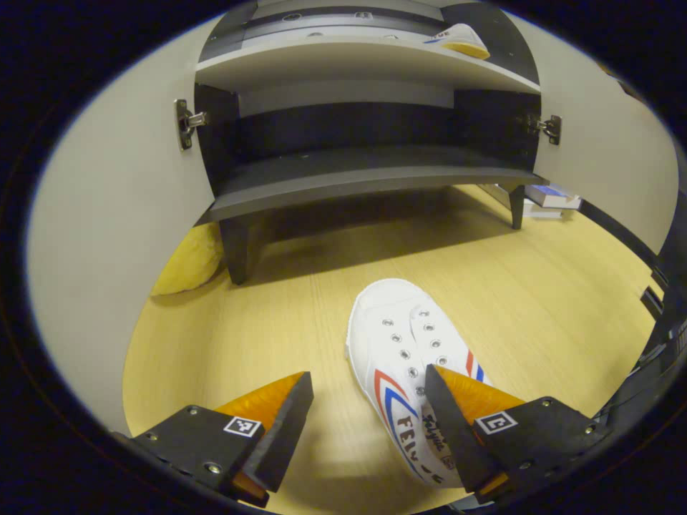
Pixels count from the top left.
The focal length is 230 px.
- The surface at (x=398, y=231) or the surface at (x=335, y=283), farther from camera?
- The surface at (x=398, y=231).
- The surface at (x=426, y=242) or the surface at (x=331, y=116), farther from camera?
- The surface at (x=331, y=116).
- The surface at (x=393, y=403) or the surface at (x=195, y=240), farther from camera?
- The surface at (x=195, y=240).
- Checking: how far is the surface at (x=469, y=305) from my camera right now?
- 21.5 cm.
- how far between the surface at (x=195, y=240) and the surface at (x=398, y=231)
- 29.3 cm.
